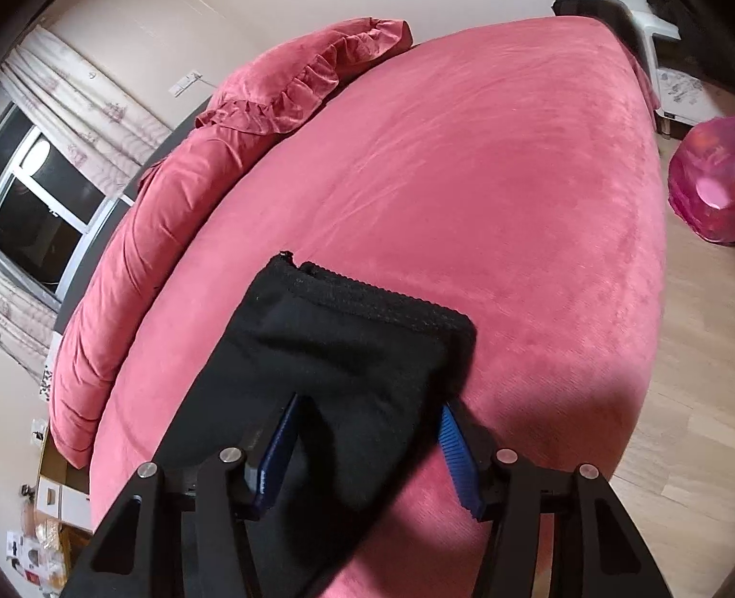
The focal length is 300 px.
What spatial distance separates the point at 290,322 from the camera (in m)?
0.145

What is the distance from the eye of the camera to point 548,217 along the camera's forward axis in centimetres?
13.1

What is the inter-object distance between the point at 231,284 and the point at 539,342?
0.294m

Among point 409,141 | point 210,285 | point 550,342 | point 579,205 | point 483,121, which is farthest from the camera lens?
point 210,285

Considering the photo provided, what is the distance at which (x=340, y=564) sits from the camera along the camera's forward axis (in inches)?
3.51

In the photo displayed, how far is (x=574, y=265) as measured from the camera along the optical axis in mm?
111

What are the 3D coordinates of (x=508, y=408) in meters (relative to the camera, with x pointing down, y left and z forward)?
(0.041, -0.054, 0.098)

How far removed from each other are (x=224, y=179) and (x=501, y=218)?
2.095 feet

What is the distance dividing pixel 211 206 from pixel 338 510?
68.2 cm

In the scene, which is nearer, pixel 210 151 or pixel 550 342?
pixel 550 342

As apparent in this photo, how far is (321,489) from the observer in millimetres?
100

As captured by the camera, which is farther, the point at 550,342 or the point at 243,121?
the point at 243,121

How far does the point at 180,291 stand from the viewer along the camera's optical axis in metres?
0.432

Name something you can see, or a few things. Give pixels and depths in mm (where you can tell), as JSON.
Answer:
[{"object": "bed", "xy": [488, 176], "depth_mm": 173}, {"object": "frilled pillow", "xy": [311, 90], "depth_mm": 543}, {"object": "pants", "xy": [359, 340], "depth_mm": 128}, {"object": "pink plastic bag", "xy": [709, 181]}]

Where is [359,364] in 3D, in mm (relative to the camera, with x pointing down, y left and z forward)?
(28, 3, 124)

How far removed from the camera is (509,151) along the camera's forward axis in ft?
0.577

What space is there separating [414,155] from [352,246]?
10.8 centimetres

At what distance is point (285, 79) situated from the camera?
0.509 metres
